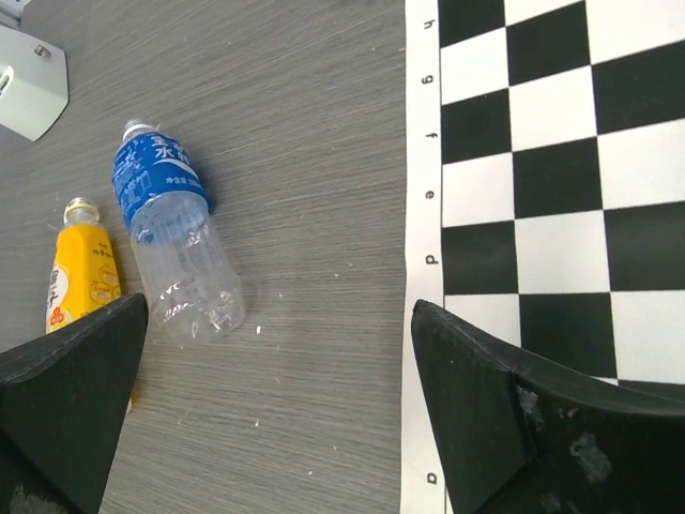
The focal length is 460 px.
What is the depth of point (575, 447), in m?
0.066
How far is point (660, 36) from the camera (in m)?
0.207
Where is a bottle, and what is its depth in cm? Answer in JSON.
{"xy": [193, 286], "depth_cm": 29.1}
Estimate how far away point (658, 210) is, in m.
0.196
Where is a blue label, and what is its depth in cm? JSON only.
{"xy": [151, 166], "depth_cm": 34.5}
